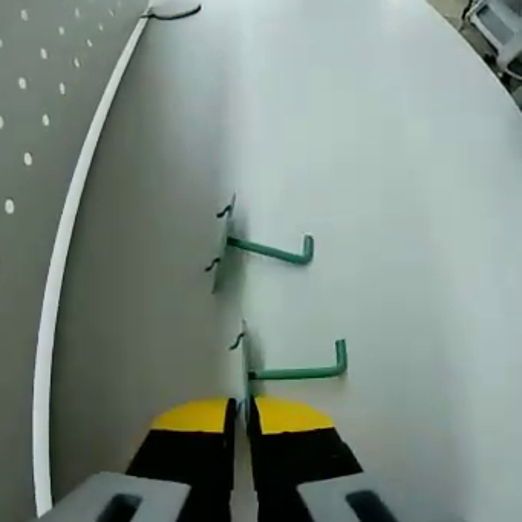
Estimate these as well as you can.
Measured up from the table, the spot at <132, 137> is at 0.0 cm.
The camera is 13.8 cm above the table.
